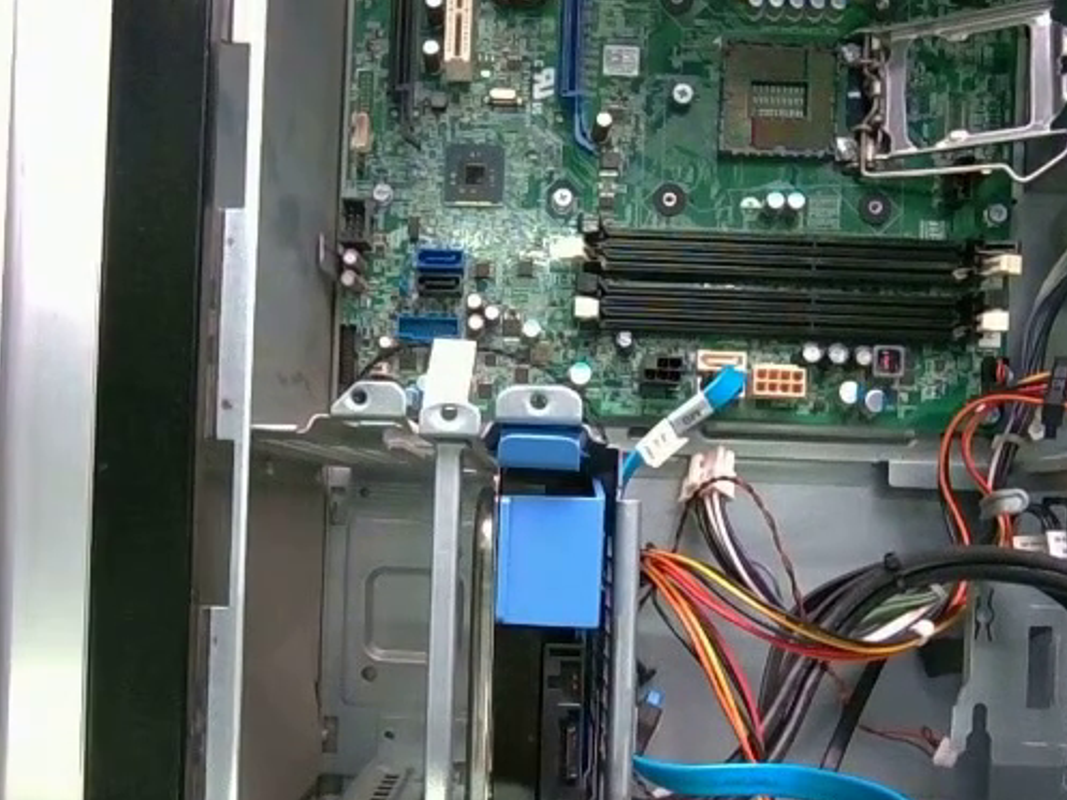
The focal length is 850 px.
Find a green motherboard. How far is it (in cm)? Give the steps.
Location: (587, 234)
Opposite edges: (345, 194), (1010, 212)
Span in the image = √((1010 − 345)² + (212 − 194)²) = 665 px
True span ≈ 24.2 cm
Distance from the camera = focal length × true span / span in the image = 850 × 24.2 / 665 = 30.9 cm
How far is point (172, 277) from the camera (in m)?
0.156
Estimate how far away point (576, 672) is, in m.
0.175
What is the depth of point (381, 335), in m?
0.311
